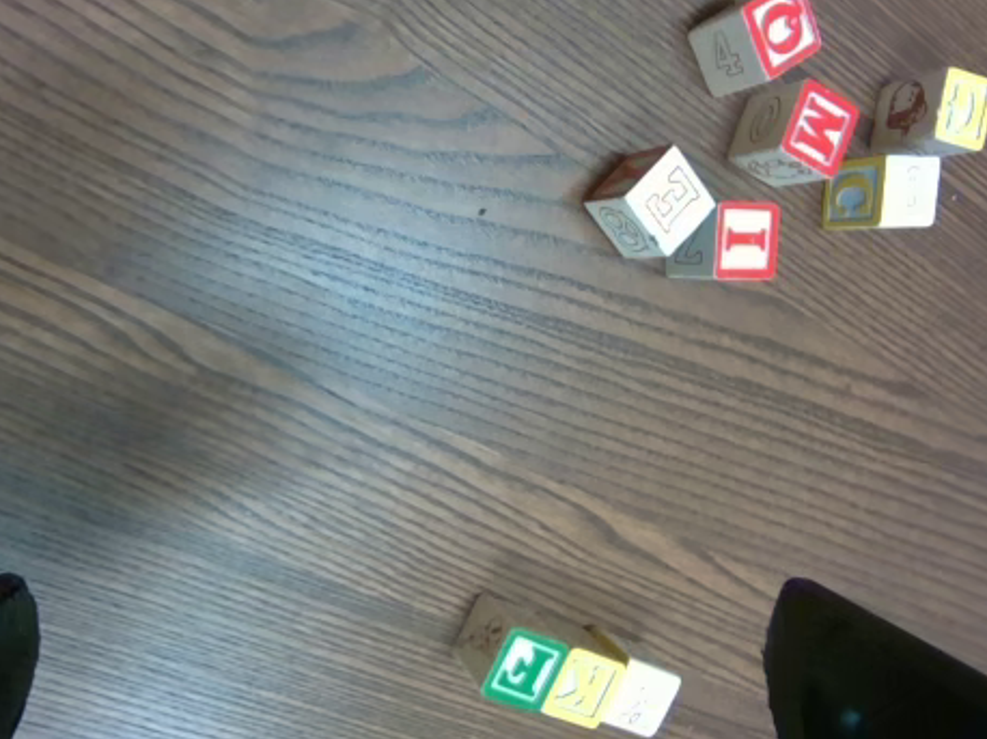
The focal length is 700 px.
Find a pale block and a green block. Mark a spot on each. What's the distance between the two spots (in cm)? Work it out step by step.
Pale block: pixel (934, 113), depth ≈ 29.5 cm
Green block: pixel (531, 656), depth ≈ 27.2 cm
Difference across the image ≈ 28.3 cm
Depth difference = 29.5 - 27.2 = 2.3 cm
Distance = √(difference across the image² + depth difference²) = √(28.3² + 2.3²) = 28.4 cm
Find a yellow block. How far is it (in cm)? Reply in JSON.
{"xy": [585, 690], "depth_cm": 28.1}
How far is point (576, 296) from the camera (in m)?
0.289
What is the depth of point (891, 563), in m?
0.365
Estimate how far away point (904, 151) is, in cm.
31.1
